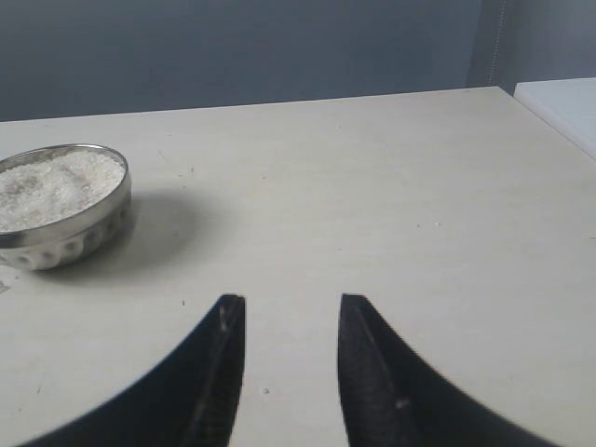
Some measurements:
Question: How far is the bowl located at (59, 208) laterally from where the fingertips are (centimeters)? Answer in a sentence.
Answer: Lining my fingers up with the bowl located at (59, 208) takes a sideways move of 18.8 cm left.

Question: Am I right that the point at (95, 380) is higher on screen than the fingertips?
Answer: No.

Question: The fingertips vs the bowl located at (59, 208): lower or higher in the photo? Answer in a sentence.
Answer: In the photo, the fingertips appear lower than the bowl located at (59, 208).

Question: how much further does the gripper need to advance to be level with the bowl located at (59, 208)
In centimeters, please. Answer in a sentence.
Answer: Measured along the approach axis, the fingertips are short of the bowl located at (59, 208) by 24.9 cm.

